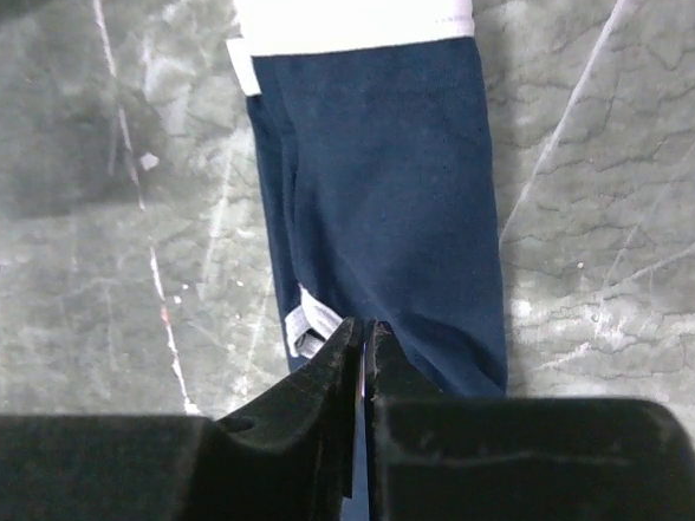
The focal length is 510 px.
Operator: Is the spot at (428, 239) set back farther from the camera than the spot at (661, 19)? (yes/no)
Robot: Yes
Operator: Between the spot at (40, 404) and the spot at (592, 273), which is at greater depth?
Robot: The spot at (40, 404)
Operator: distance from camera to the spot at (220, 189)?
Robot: Approx. 20.1 cm
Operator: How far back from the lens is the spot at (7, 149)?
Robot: Approx. 24.2 cm
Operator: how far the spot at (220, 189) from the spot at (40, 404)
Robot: Approx. 19.6 cm
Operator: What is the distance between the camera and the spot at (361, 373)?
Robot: Approx. 12.7 cm
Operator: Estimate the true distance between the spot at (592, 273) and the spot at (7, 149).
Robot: Approx. 25.1 cm
